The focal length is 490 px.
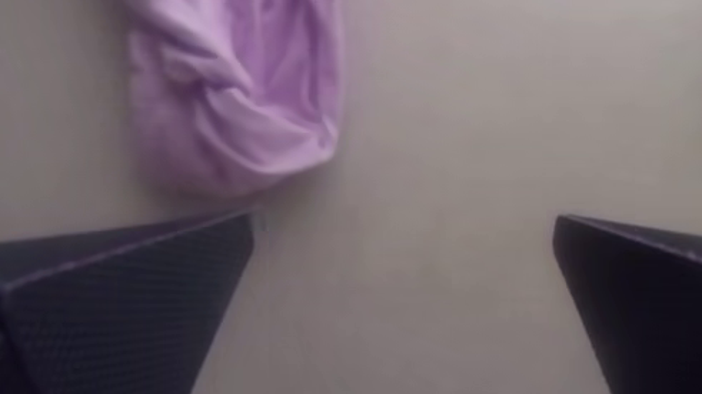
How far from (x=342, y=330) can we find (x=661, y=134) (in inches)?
7.69

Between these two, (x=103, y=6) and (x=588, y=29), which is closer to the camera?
(x=588, y=29)

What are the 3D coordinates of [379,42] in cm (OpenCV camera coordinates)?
(1.4, -8.1, 24.8)

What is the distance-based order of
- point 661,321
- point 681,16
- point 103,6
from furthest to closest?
point 103,6
point 681,16
point 661,321

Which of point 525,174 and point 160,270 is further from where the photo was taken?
point 525,174

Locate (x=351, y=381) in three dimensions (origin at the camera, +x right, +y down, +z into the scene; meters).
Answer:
(-0.002, 0.102, 0.256)

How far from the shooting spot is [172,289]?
0.082 metres

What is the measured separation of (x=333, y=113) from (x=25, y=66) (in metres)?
0.263

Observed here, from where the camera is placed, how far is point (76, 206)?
0.298 metres

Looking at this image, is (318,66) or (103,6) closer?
(318,66)

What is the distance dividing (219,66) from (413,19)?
0.103 meters

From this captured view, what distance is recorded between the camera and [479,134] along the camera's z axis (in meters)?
0.237

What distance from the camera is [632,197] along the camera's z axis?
0.220m

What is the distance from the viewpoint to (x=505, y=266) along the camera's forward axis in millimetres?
236

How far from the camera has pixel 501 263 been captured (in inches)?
9.32

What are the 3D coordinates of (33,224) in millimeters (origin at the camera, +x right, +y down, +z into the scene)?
(-235, 32, 310)

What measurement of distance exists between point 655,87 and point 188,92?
24.1cm

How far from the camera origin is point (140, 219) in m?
0.284

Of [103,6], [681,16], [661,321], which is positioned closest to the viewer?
[661,321]

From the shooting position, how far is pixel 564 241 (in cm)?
10.4

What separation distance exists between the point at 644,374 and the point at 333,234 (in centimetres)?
19.4

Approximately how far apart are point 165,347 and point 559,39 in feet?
0.748

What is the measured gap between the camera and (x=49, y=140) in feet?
0.998
